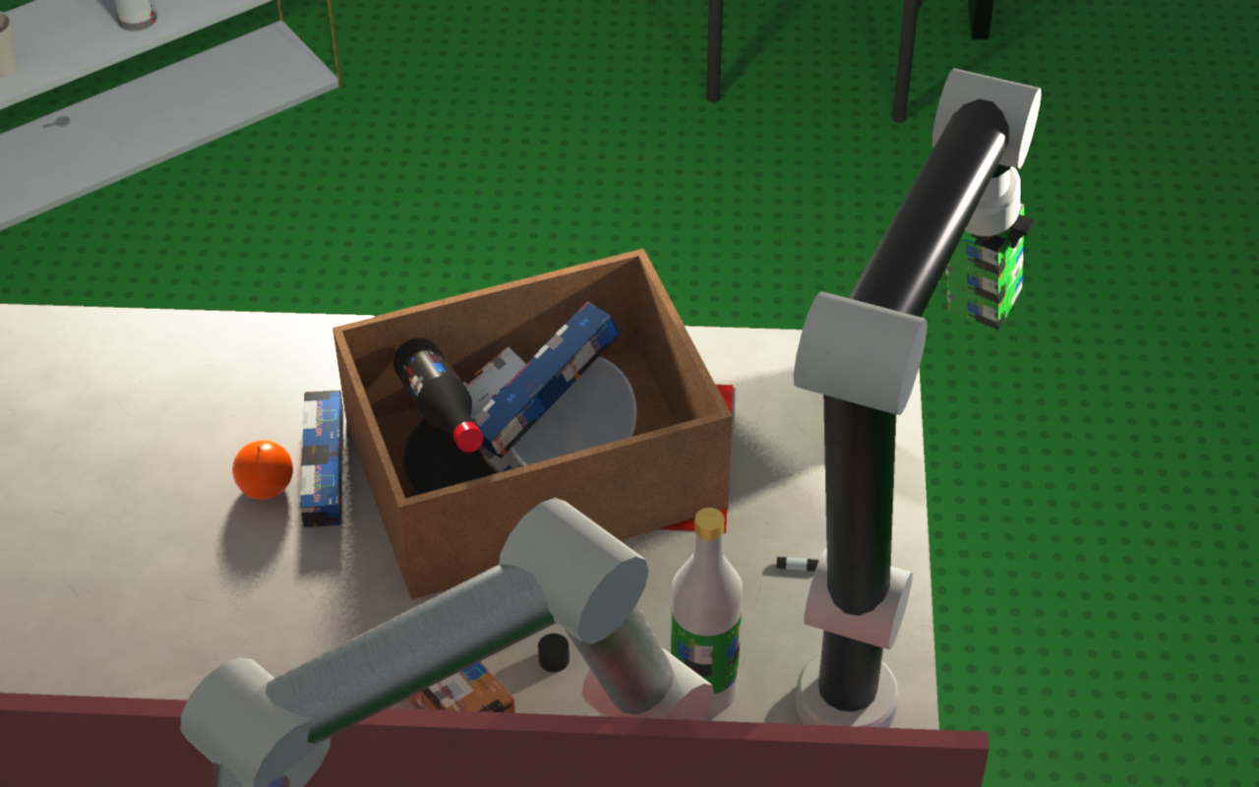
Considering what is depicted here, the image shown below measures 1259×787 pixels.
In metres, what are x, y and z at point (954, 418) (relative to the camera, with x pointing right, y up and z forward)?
(0.574, -0.044, 3.812)

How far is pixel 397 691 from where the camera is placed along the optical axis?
75.41 inches

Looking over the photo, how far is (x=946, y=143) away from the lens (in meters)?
2.152

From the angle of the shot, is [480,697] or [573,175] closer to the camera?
[480,697]

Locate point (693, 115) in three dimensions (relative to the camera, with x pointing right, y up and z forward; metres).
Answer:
(0.131, 0.564, 4.377)

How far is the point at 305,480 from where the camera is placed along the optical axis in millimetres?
2608

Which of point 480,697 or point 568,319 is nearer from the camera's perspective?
point 480,697

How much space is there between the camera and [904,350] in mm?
1804

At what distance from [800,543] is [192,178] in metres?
2.070

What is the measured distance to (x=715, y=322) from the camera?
13.050 ft

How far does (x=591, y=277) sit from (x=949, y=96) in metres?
0.602

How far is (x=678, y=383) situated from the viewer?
8.720ft

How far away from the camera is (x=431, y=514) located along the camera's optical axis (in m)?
2.437

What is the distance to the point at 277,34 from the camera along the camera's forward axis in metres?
4.539

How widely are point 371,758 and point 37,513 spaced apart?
716 millimetres

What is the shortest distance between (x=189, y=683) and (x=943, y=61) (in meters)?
2.554

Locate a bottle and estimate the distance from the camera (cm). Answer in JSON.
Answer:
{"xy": [437, 391], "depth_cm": 251.3}
